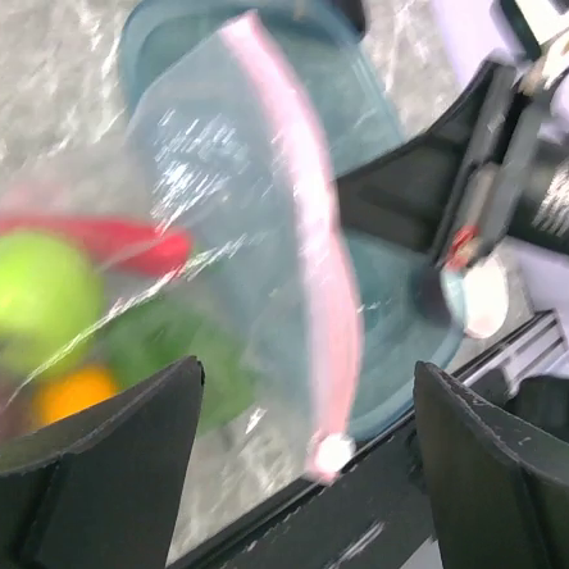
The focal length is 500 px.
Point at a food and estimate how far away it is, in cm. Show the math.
Pixel: (23, 295)
Edges: (0, 366), (43, 232)
Span in the image = sqrt((43 - 0)^2 + (366 - 232)^2) = 141 px
True span ≈ 7.3 cm
Distance from the camera = focal length * true span / span in the image = 500 * 7.3 / 141 = 25.9 cm
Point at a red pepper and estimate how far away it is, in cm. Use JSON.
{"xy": [142, 249], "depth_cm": 29.2}
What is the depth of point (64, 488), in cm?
7.2
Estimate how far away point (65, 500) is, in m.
0.073
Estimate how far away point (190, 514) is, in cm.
37.4
